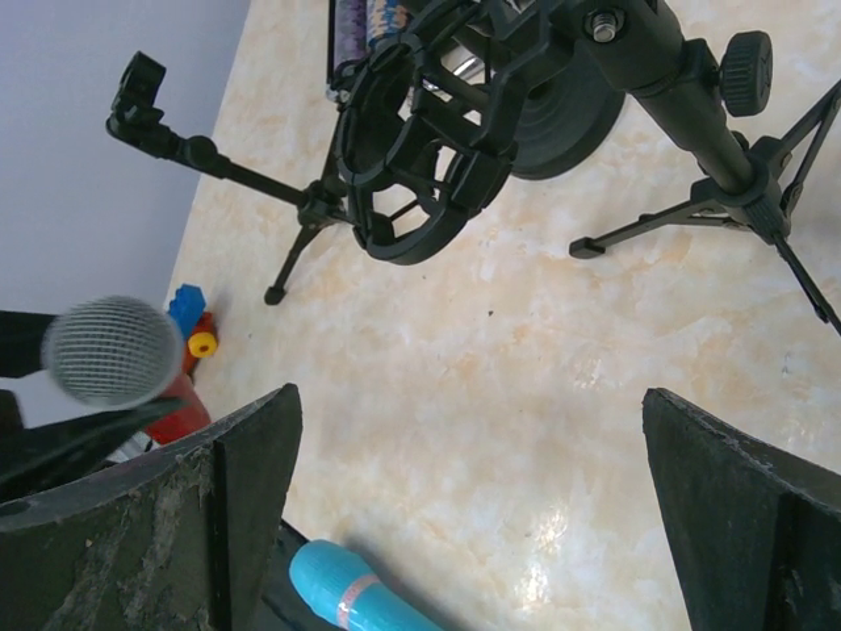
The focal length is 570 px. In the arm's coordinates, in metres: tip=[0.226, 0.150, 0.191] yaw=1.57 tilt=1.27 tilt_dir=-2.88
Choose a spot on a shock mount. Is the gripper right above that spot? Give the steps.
Shock mount: at (422, 132)
Spot straight below the gripper: (703, 445)
Error right in the picture ≈ -0.012 m
Error up in the picture ≈ 0.082 m
Picture right, in the arm's axes = (cos(yaw), sin(yaw)) = (cos(1.57), sin(1.57)) = (0.001, 1.000)
Picture up, in the arm's axes = (-sin(yaw), cos(yaw)) = (-1.000, 0.001)
Move = error right × picture right + error up × picture up = -0.012 × (0.001, 1.000) + 0.082 × (-1.000, 0.001) = (-0.082, -0.012) m
Target = tip + move = (0.226, 0.150) + (-0.082, -0.012) = (0.144, 0.138) m
Length of the move = √((-0.082)² + (-0.012)²) = 0.083 m
Lined up (within 0.02 m)? 0.083 ≥ 0.02, so no
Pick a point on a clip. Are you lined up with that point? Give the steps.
Clip: at (137, 84)
Spot straight below the gripper: (703, 445)
Error right in the picture ≈ -0.292 m
Error up in the picture ≈ 0.243 m
Picture right, in the arm's axes = (cos(yaw), sin(yaw)) = (cos(1.57), sin(1.57)) = (0.001, 1.000)
Picture up, in the arm's axes = (-sin(yaw), cos(yaw)) = (-1.000, 0.001)
Move = error right × picture right + error up × picture up = -0.292 × (0.001, 1.000) + 0.243 × (-1.000, 0.001) = (-0.243, -0.292) m
Target = tip + move = (0.226, 0.150) + (-0.243, -0.292) = (-0.017, -0.142) m
Length of the move = √((-0.243)² + (-0.292)²) = 0.380 m
Lined up (within 0.02 m)? 0.380 ≥ 0.02, so no
